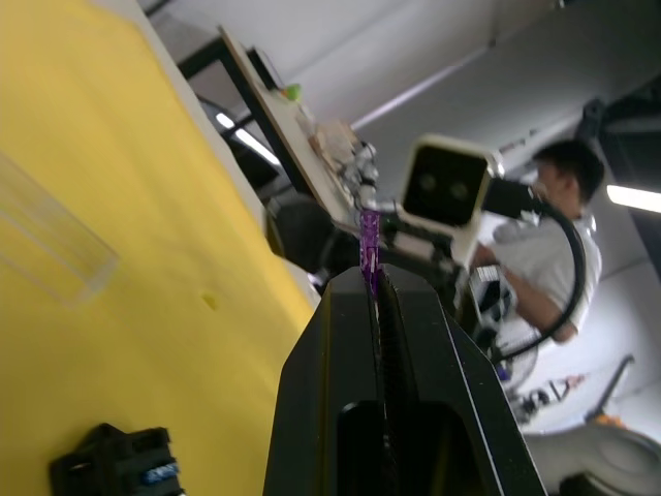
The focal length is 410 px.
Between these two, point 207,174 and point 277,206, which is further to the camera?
point 207,174

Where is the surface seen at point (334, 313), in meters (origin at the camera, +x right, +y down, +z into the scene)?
(0.001, 0.011, 0.071)

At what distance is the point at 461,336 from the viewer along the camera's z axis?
0.070 meters

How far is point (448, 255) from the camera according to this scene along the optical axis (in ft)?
0.704

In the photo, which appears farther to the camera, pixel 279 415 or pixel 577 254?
pixel 577 254

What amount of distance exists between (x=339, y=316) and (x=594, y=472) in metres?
0.342

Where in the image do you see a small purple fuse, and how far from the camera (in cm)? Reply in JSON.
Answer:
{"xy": [368, 248], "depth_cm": 9.9}

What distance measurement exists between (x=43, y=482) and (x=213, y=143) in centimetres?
56.1

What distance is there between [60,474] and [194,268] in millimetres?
223

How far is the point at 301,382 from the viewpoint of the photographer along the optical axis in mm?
63

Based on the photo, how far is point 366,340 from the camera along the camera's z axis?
0.065 meters

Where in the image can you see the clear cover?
(48,243)

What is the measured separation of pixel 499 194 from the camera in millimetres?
220

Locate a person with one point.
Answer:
(558, 237)

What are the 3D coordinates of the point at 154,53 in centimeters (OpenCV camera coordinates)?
(-27.5, -31.0, 63.7)

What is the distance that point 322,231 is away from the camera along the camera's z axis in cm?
22.3

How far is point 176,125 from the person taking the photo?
1.782 ft

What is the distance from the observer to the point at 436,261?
21.0 cm

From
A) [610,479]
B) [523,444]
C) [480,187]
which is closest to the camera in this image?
[523,444]

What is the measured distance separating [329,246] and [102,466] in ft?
0.472
